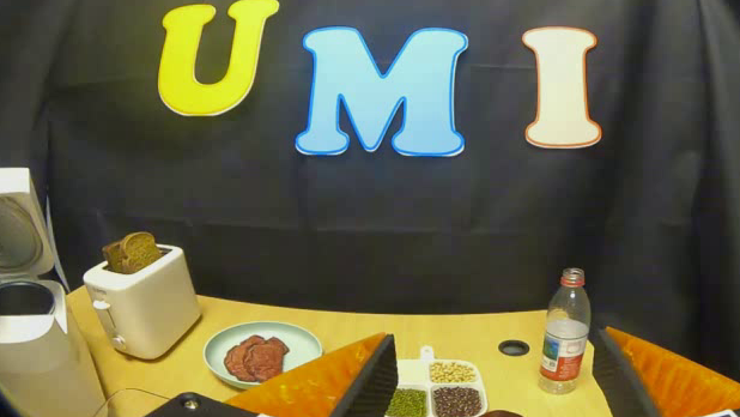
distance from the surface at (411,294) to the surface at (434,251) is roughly 0.127 m
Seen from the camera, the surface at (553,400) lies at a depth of 0.444 m.
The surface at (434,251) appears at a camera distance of 0.825 m.
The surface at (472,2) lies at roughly 0.743 m from the camera.
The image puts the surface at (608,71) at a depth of 0.686 m.
